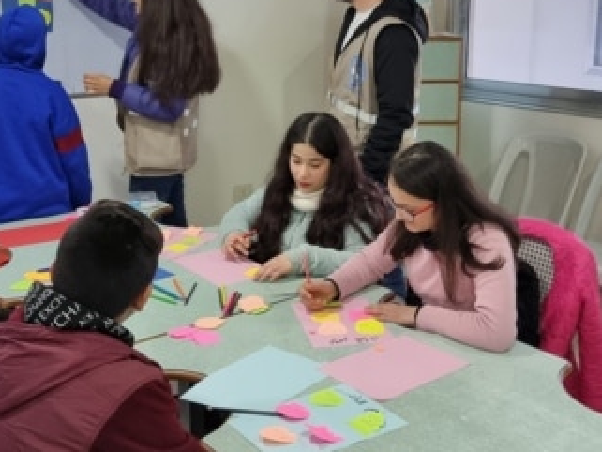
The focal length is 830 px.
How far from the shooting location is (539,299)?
215 centimetres

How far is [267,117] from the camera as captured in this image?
4511mm

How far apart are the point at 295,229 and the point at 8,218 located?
109 centimetres

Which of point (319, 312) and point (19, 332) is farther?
point (319, 312)

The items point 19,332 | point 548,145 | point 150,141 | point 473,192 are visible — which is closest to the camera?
point 19,332

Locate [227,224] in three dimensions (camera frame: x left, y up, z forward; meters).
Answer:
(0.24, 0.01, 2.71)

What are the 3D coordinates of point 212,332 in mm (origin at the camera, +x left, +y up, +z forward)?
(213, -258, 2016)

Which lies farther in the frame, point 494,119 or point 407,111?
point 494,119

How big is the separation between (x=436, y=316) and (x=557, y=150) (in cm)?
234

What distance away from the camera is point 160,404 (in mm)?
1418

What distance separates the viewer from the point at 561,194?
4.03 m

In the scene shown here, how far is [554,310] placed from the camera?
216 cm

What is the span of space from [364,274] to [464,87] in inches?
105

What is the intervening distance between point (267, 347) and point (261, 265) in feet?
1.94

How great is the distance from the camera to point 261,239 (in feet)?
8.39

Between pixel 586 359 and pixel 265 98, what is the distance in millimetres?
2713

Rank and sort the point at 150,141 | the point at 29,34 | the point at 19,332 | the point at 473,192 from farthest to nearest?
the point at 150,141 > the point at 29,34 > the point at 473,192 > the point at 19,332

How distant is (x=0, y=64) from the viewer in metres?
2.83

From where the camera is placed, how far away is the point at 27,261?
2511mm

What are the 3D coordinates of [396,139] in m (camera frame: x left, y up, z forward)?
(-0.34, 0.31, 2.96)

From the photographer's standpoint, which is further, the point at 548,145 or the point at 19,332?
the point at 548,145

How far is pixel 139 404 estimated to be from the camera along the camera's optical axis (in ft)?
4.54

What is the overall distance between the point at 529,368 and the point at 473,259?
31cm
